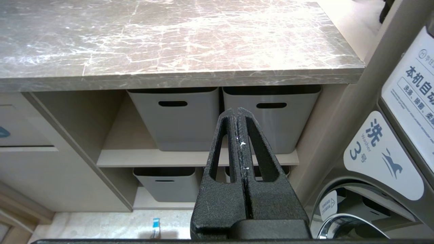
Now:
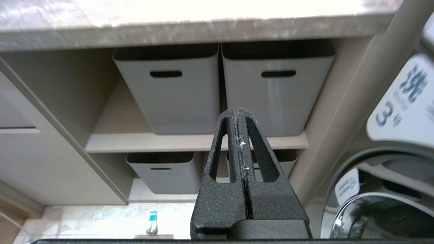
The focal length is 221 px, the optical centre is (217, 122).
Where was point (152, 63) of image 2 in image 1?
[160, 95]
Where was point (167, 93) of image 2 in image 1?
[173, 118]
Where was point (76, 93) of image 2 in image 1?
[89, 114]
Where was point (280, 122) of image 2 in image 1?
[273, 143]
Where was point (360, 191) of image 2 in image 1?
[337, 211]
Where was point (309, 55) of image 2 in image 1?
[297, 91]
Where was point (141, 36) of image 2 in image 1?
[155, 82]
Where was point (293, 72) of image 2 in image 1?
[284, 103]
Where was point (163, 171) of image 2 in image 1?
[167, 182]
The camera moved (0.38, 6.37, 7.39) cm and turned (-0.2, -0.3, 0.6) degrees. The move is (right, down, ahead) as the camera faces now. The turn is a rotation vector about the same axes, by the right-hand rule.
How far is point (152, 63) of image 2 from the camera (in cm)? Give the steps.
In image 1: (160, 95)
Lens distortion: small
Without the rotation = (160, 95) rotated by (0.2, 0.3, -0.6) degrees = (161, 95)
Shift in y = 95 − 63 = 32 px
Pixels from centre = 95 − 122 = -27 px
Depth = (focal length × move down − pixels from centre × move ahead) ÷ shift = (221 × 6.37 − (-27) × 7.39) ÷ 32 = (1407.77 − (-199.53)) ÷ 32 = 1607.3 ÷ 32 = 50.2 cm
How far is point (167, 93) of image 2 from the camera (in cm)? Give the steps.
In image 1: (173, 118)
Lens distortion: small
Without the rotation = (173, 118) rotated by (0.2, 0.3, -0.6) degrees = (174, 118)
Shift in y = 118 − 93 = 25 px
Pixels from centre = 118 − 122 = -4 px
Depth = (focal length × move down − pixels from centre × move ahead) ÷ shift = (221 × 6.37 − (-4) × 7.39) ÷ 25 = (1407.77 − (-29.56)) ÷ 25 = 1437.33 ÷ 25 = 57.5 cm
